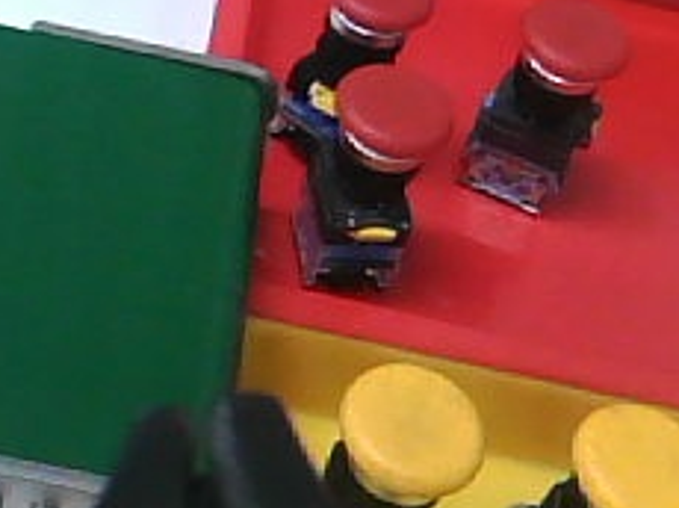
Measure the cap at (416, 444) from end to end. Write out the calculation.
Physical size: about 3.6 cm
Edges: (387, 363), (435, 497)
Size in pixels = sqrt((435 - 387)^2 + (497 - 363)^2) = 142 px
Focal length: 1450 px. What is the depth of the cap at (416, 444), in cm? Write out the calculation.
Distance from the camera = focal length * physical size / size in pixels = 1450 * 3.6 / 142 = 36.8 cm
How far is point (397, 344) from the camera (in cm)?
44.7
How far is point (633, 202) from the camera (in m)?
0.55
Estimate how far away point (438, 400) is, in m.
0.38
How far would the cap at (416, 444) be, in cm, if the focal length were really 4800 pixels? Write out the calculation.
Distance from the camera = focal length * physical size / size in pixels = 4800 * 3.6 / 142 = 121.7 cm
